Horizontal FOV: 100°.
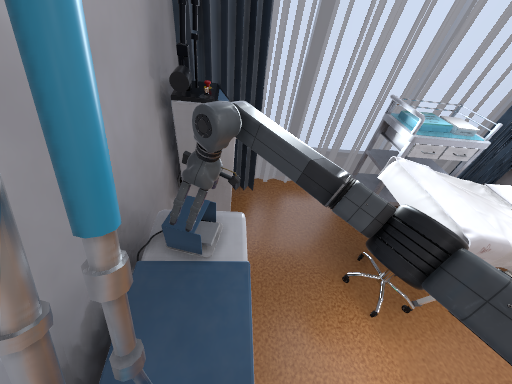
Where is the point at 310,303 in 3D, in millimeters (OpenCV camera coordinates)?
(377, 771, 1493)

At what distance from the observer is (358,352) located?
1316 mm

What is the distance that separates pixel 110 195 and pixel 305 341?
1533mm

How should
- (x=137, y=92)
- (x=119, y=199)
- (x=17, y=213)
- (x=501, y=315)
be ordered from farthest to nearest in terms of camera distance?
(x=137, y=92), (x=119, y=199), (x=17, y=213), (x=501, y=315)

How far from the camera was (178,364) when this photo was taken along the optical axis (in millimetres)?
516

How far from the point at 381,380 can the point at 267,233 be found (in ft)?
3.752

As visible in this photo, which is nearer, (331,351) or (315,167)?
(315,167)

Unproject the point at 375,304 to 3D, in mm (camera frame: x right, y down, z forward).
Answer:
(855, 805, 1545)

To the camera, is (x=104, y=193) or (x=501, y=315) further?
(x=501, y=315)

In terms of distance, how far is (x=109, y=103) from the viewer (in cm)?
64.7

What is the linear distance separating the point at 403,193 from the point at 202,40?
152.9 centimetres

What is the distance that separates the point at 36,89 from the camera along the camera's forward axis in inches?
4.83

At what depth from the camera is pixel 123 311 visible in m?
0.212

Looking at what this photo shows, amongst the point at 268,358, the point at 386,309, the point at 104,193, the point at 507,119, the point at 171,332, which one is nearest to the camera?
the point at 104,193

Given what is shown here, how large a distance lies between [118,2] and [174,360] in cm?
103.3

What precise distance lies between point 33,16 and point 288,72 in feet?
8.327

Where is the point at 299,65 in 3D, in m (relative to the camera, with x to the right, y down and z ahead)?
(0.457, -1.328, 2.266)

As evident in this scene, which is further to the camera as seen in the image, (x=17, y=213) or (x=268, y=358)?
(x=268, y=358)

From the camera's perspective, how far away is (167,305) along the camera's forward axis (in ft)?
1.942

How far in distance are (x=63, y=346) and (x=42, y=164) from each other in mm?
421

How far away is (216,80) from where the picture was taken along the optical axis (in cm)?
150.5

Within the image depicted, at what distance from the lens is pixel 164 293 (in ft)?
2.001

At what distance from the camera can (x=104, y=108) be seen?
62.2 centimetres
